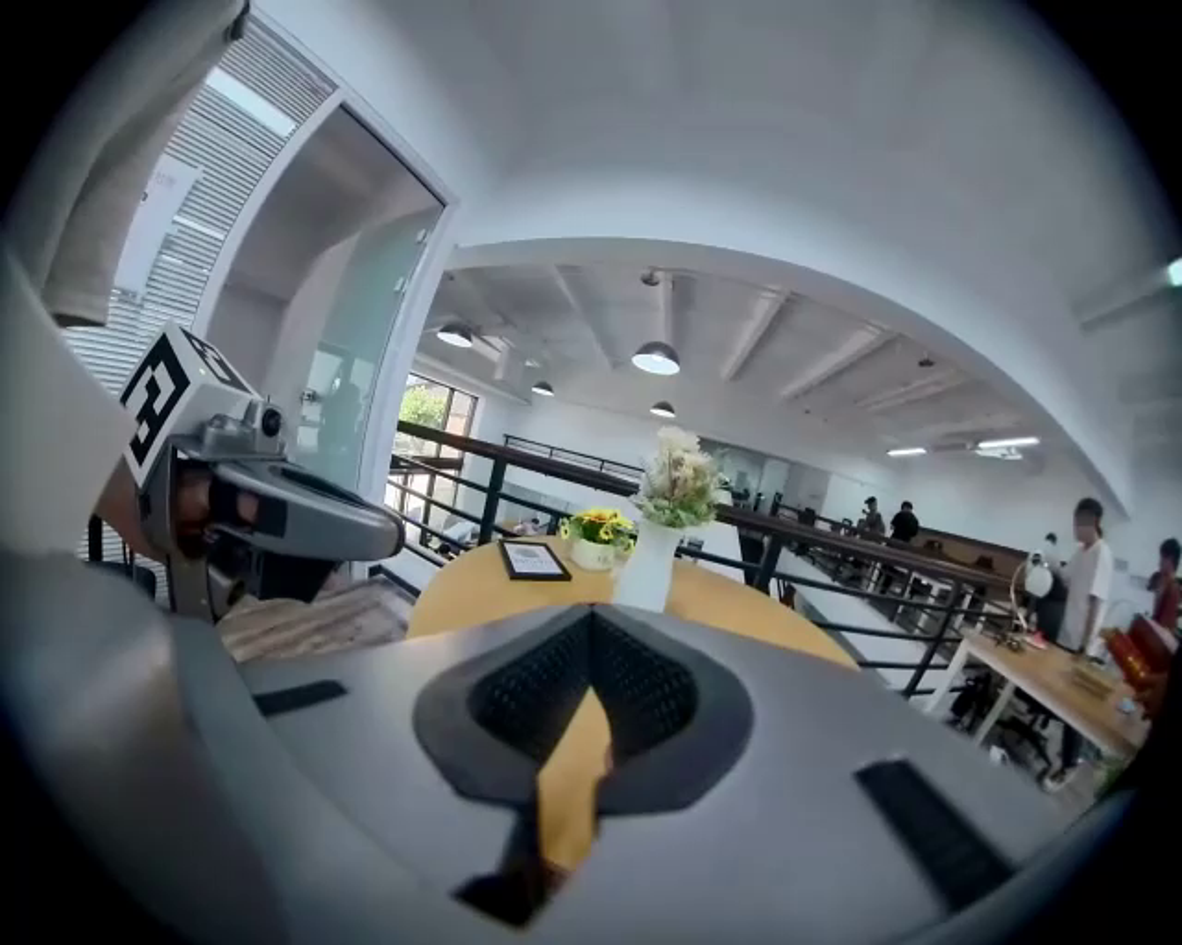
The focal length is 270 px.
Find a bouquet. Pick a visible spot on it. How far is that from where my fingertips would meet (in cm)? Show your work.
Where the fingertips would meet: pixel (571, 601), depth ≈ 10.7 cm
Bouquet: pixel (678, 480), depth ≈ 35.0 cm
Forward = object depth − fingertip depth = 35.0 − 10.7 = 24.3 cm
Right of the fingertips ≈ 12.4 cm
Down from the fingertips ≈ -4.2 cm
Straight-line distance = √(forward² + right² + down²) = √(24.3² + 12.4² + (-4.2)²) = 27.6 cm
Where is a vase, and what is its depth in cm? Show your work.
Location: (641, 586)
Edges: (628, 561), (671, 571)
Size in the image = √((671 − 628)² + (571 − 561)²) = 44 px
Physical size ≈ 6.5 cm
Distance = focal length × physical size ÷ size in the image = 270 × 6.5 ÷ 44 = 39.9 cm
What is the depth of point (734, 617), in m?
0.58
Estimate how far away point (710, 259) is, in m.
1.02
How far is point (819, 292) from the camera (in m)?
0.93
